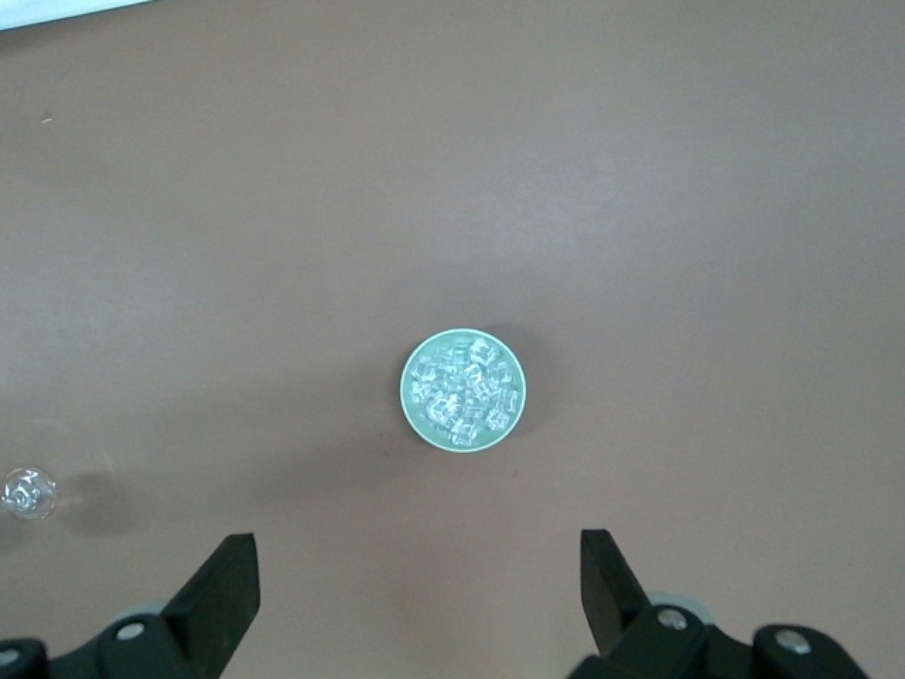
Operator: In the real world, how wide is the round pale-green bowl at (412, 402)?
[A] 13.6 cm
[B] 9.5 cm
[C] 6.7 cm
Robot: A
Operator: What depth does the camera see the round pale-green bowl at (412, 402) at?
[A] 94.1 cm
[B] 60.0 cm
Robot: B
